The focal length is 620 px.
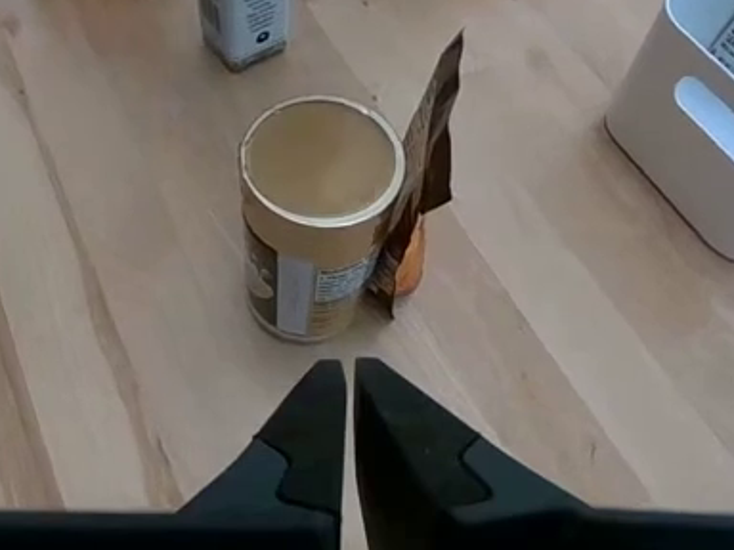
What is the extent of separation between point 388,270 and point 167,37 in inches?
9.08

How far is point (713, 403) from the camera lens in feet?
1.050

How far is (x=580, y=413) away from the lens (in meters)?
0.306

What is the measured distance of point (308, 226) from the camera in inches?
8.08

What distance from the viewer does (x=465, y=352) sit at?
0.312m

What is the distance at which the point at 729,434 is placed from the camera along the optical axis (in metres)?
0.314

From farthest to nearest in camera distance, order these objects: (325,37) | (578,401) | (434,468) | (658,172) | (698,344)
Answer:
(325,37)
(658,172)
(698,344)
(578,401)
(434,468)

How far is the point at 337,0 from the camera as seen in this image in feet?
1.362

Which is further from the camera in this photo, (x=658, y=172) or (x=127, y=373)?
(x=658, y=172)

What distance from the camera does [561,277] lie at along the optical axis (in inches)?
13.37

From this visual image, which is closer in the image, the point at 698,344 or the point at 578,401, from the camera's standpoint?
the point at 578,401

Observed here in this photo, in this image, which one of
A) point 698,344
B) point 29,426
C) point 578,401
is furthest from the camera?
point 698,344

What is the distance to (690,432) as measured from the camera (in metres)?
0.311

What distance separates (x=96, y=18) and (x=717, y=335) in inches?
15.90

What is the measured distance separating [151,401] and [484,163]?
0.226 m

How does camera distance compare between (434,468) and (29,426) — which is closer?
(434,468)

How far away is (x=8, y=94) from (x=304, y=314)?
0.775 ft

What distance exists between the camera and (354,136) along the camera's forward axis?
226 mm

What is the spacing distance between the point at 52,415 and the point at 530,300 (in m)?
0.240

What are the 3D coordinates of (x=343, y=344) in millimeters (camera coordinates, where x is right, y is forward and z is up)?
(-13, 304, -34)

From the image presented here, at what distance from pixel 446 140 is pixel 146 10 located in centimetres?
27.1

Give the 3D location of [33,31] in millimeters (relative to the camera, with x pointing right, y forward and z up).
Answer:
(-211, 367, 155)

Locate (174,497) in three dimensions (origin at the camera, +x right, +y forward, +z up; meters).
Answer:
(-0.083, 0.259, -0.096)
